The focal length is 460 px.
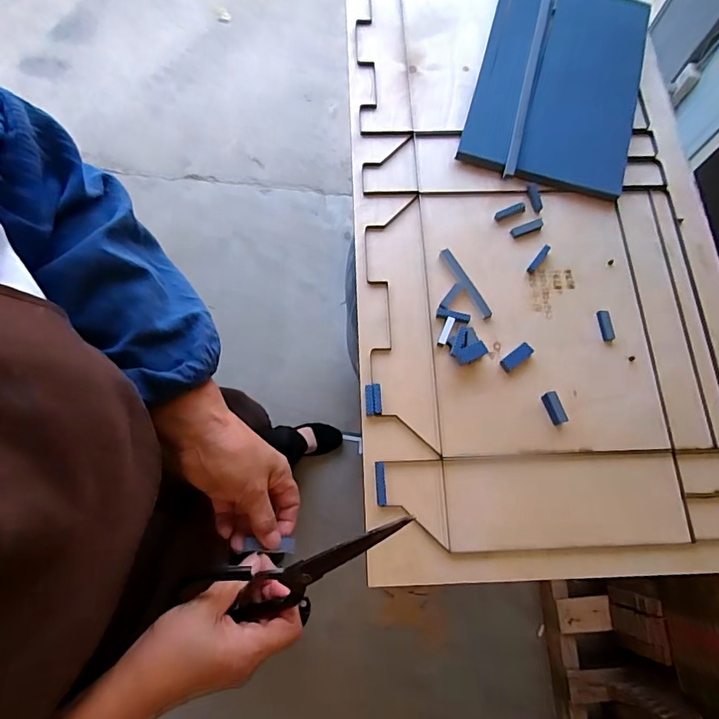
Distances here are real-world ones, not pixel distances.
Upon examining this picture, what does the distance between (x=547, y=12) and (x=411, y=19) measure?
0.731 feet

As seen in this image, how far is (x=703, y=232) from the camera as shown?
617 mm

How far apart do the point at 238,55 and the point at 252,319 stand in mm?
1262

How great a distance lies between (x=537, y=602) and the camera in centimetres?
118.5

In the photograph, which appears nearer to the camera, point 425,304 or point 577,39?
point 425,304

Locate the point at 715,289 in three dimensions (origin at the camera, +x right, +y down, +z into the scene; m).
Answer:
(0.459, -0.090, 0.589)

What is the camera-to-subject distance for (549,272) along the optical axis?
589 millimetres

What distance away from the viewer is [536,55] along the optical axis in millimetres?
746

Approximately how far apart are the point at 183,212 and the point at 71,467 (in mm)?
1603

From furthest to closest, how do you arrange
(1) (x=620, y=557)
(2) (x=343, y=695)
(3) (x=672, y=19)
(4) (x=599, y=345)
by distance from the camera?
(3) (x=672, y=19)
(2) (x=343, y=695)
(4) (x=599, y=345)
(1) (x=620, y=557)

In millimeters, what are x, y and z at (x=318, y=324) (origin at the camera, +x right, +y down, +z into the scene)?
(-134, -114, 1499)

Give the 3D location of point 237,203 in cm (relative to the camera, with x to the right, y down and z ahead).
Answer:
(-43.8, -55.8, 163.7)

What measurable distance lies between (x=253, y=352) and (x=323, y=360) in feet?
0.816

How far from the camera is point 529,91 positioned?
2.411 feet

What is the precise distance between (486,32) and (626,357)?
0.558m

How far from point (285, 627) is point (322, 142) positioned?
176.6 cm

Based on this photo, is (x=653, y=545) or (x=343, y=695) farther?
(x=343, y=695)

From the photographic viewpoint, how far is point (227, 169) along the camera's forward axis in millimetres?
1668

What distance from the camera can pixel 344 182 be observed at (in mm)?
1652

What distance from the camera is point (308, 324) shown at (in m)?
1.509

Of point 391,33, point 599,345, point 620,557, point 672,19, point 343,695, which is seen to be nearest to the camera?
point 620,557

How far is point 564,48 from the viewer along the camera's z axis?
0.736 meters

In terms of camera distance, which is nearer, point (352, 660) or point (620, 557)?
point (620, 557)
